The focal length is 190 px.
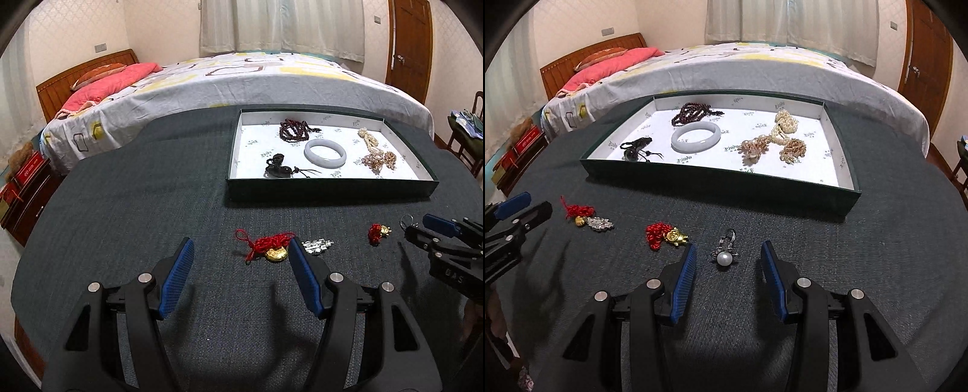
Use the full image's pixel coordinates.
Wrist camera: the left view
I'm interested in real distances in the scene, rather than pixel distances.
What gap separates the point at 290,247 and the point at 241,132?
0.270 metres

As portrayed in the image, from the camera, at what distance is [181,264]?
0.307 ft

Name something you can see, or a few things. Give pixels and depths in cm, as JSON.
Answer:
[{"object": "red-corded gold charm", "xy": [272, 252], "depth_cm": 16.5}]

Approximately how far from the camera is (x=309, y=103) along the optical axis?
1.560ft

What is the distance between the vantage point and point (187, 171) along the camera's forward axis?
0.878 feet

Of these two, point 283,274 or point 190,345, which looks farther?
point 283,274

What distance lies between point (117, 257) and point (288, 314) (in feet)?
0.624

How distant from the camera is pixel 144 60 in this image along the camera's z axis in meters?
1.481

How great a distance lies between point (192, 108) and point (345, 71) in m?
0.697

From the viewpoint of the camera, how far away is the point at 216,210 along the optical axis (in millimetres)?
211

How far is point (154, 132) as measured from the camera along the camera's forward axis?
0.413 metres

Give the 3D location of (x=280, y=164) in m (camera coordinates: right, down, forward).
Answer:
(0.052, -0.041, 0.249)

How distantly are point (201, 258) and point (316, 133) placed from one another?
293 mm

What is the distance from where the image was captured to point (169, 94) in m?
0.512

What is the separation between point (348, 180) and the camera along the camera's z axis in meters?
0.180

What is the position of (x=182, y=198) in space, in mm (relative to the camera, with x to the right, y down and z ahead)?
(-77, 4, 230)

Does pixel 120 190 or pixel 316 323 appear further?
pixel 120 190

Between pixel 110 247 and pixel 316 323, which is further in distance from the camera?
pixel 110 247
